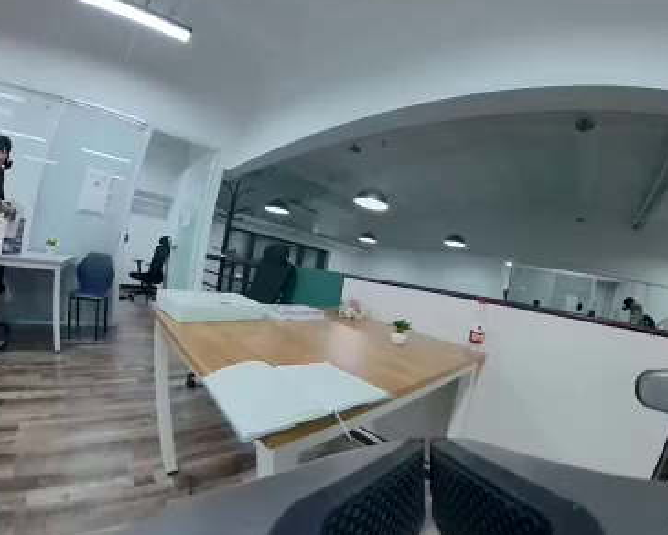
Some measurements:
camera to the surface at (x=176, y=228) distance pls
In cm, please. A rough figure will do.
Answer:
About 447 cm.
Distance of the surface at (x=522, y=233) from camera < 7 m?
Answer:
Yep.
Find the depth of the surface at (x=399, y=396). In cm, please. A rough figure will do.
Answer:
About 56 cm.
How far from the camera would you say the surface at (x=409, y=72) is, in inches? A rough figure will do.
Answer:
About 71 in.
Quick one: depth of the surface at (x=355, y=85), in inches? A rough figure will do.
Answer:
About 88 in.
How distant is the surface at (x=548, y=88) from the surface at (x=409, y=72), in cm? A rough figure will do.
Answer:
About 104 cm.
